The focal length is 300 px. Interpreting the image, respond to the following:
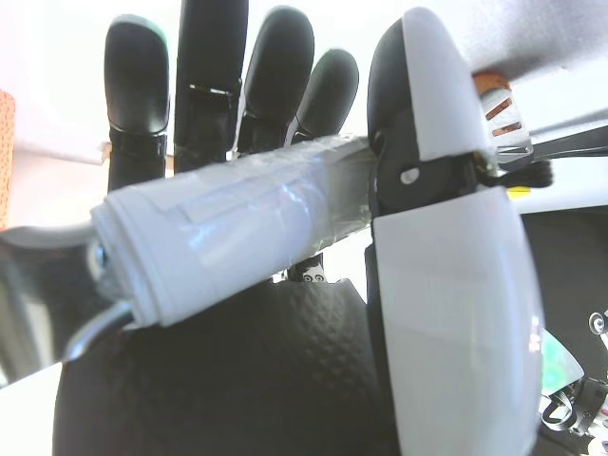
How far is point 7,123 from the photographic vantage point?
0.170 metres

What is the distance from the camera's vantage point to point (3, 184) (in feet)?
0.568

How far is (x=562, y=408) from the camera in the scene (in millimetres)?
211

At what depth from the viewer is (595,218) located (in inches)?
20.06

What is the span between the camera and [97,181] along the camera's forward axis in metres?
0.282

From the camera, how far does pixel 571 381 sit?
203 mm
